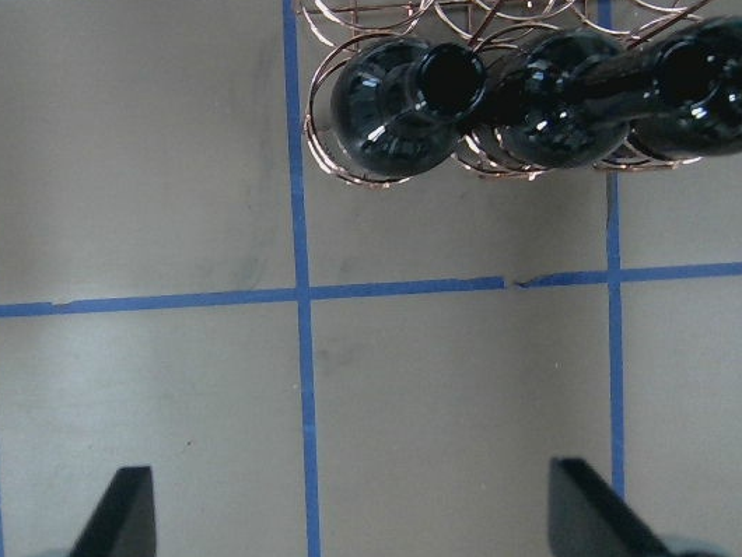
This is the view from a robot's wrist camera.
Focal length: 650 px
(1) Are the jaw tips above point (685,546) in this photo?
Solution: yes
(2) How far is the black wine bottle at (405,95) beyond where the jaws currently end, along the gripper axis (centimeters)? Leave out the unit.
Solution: 9.4
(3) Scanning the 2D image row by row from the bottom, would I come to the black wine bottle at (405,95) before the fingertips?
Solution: no
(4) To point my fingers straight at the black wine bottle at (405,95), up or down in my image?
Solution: up
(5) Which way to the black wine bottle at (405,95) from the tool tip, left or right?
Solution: right
